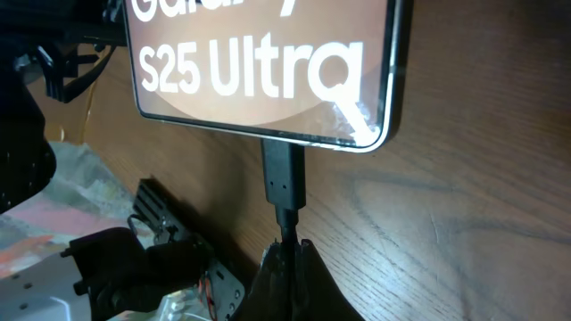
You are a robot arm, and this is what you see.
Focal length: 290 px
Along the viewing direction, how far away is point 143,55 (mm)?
Approx. 81 mm.

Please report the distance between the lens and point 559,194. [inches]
Approx. 8.0 in.

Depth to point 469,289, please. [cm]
Approx. 23.2 cm.

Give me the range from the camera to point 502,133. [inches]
Approx. 8.8 in.

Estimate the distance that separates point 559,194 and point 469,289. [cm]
Approx. 9.6 cm.

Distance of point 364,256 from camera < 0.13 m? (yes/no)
No.

